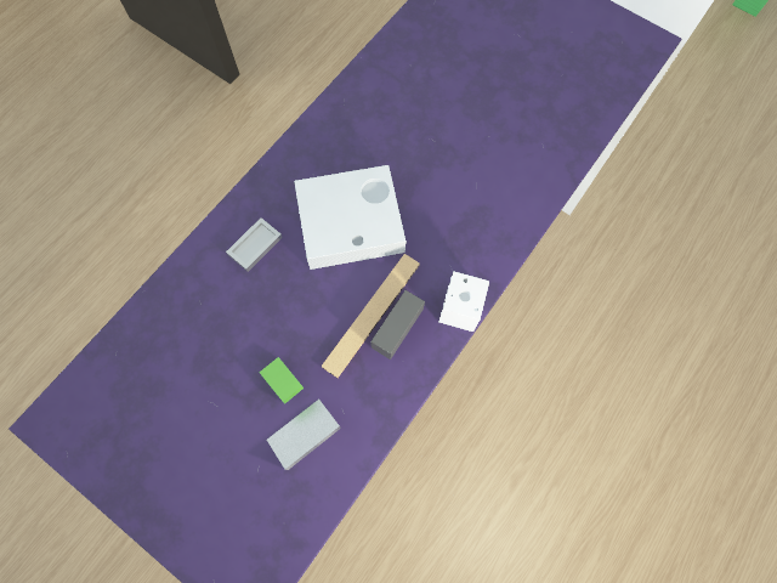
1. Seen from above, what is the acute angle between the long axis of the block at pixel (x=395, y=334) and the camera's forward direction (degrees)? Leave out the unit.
31
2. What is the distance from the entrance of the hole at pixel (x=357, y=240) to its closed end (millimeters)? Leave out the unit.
16
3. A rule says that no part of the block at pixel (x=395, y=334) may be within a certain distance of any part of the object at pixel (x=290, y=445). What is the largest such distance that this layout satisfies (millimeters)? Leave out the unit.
125
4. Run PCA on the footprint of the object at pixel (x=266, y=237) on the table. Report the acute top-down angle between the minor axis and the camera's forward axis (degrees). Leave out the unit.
50
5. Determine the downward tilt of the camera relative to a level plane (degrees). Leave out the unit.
71
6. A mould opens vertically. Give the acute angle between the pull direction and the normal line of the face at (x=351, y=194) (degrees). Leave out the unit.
0
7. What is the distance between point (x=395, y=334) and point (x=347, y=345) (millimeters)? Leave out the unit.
89
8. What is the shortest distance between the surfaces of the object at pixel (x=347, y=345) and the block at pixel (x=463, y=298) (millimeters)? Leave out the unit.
66
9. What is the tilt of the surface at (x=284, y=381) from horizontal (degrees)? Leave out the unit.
0
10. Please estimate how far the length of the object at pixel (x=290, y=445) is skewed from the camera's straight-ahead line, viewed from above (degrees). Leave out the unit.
50
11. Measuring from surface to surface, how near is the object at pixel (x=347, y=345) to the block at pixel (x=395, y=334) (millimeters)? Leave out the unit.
13
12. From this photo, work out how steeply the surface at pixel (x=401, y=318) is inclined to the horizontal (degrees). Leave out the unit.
0
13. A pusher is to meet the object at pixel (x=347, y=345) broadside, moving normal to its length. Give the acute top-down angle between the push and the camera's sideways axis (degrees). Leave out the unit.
33
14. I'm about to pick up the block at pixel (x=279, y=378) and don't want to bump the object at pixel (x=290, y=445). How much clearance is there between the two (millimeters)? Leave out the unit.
30
